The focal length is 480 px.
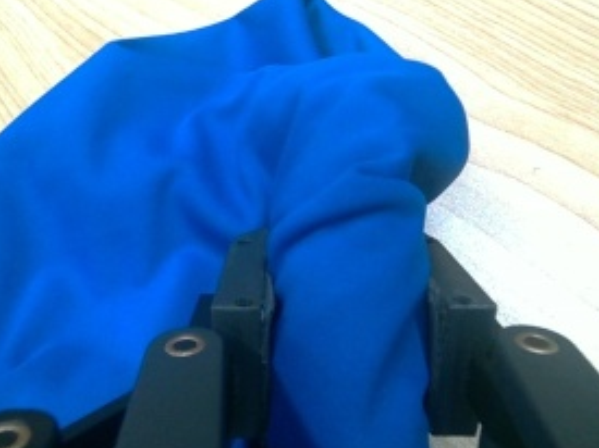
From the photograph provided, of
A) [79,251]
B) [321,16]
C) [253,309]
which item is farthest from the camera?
[321,16]

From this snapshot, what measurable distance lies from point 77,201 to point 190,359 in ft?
0.179

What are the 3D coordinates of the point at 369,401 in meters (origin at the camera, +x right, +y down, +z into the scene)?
(0.010, 0.026, 0.070)

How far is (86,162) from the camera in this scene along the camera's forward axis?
4.01 inches

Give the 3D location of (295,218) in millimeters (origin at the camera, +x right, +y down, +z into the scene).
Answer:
(-1, -1, 83)

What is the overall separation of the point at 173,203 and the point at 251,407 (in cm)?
4.8

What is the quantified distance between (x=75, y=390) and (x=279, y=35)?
0.097 m

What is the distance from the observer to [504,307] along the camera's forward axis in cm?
11.2

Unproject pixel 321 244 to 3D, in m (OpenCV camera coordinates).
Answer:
(0.004, 0.004, 0.080)

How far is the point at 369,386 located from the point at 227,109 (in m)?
0.070

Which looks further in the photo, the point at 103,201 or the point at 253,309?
the point at 103,201

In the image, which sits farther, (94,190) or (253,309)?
(94,190)

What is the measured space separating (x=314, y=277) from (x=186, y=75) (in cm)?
7.1

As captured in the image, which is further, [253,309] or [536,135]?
[536,135]

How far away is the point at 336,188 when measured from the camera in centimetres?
8.2

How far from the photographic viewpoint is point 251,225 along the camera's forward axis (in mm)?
99

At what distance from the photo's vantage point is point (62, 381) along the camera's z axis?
0.284ft

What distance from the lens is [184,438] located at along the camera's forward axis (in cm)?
4.9

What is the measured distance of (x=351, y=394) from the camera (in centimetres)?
7.0

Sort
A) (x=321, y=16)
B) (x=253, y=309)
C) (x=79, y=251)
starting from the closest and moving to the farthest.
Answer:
(x=253, y=309) → (x=79, y=251) → (x=321, y=16)

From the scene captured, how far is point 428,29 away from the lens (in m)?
0.153

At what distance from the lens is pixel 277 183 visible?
0.095 meters
